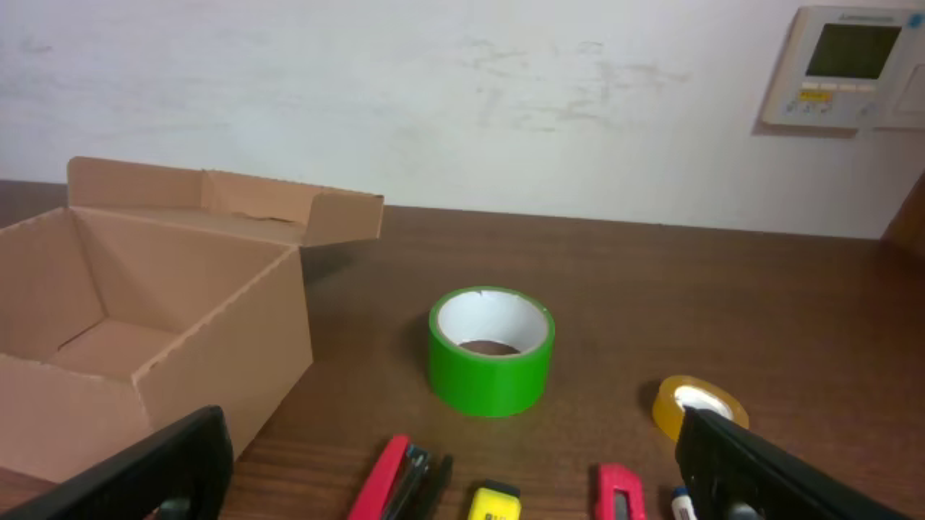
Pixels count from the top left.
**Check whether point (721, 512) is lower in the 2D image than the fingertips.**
Yes

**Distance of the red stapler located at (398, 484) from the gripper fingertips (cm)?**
18.3 cm

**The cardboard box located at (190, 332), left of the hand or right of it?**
Left

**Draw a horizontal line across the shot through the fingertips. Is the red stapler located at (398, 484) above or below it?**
Below

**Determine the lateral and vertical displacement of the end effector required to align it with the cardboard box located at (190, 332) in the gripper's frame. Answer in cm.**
Left: 12.8 cm; down: 5.3 cm

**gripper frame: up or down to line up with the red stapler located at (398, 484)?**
Down

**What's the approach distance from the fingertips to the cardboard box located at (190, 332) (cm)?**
11.4 cm

